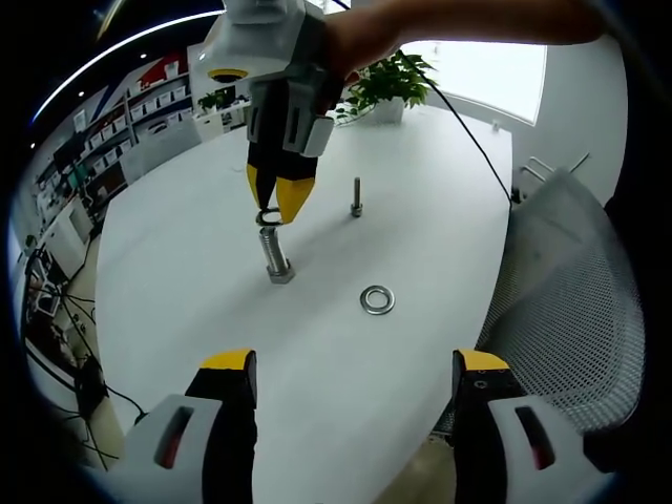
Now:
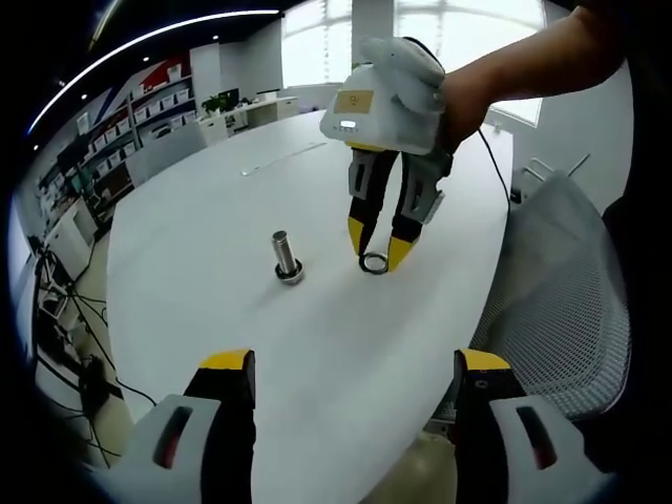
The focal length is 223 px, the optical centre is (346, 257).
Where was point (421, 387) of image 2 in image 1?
[421, 396]
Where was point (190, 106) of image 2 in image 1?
[187, 103]
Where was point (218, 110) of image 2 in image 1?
[215, 107]
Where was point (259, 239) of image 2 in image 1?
[249, 237]
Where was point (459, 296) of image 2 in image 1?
[461, 297]
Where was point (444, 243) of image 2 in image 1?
[444, 240]
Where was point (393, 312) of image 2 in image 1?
[391, 314]
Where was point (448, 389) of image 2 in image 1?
[452, 395]
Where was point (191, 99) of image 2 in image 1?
[188, 96]
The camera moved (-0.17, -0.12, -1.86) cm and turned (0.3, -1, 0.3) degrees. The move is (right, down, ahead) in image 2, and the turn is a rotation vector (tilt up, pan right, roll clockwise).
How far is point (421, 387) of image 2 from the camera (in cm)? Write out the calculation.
Same point in image 1: (421, 396)
Lens distortion: too large to triangulate
Estimated depth ≈ 17.8 cm
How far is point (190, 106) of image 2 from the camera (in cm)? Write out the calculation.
Same point in image 1: (187, 103)
Lens distortion: too large to triangulate
Estimated depth ≈ 256.6 cm
